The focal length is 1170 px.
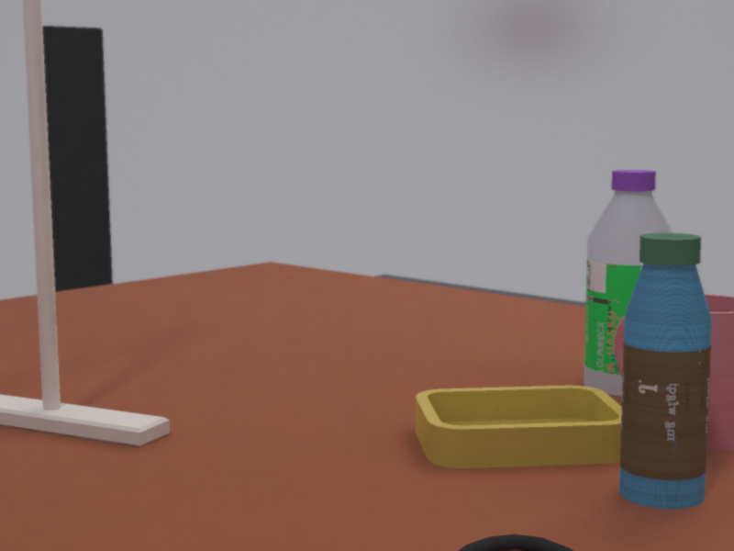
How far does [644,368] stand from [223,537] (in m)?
0.22

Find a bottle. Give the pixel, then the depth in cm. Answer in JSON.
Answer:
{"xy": [666, 376], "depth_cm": 58.2}

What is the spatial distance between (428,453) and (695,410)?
0.16 m

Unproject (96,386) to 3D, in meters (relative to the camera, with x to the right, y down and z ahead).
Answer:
(-0.196, 0.080, 0.849)

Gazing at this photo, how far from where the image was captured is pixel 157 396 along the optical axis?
819mm

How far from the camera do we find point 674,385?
0.58m

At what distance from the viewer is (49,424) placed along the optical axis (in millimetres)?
727

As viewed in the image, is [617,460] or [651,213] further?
[651,213]

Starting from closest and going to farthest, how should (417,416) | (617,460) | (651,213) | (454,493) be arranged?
(454,493) → (617,460) → (417,416) → (651,213)

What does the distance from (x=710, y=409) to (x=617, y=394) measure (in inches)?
5.31

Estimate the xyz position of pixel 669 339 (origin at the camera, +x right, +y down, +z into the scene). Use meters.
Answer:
(0.150, 0.032, 0.579)

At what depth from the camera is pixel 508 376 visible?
872mm

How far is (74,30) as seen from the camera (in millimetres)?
2550

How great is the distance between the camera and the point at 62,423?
722 millimetres

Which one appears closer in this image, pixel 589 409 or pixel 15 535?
pixel 15 535

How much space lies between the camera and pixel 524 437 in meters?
0.66

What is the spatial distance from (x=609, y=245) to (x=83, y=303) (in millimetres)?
598

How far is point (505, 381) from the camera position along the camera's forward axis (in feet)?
2.81

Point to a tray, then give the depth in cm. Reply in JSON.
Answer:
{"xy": [518, 438], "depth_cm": 65.8}
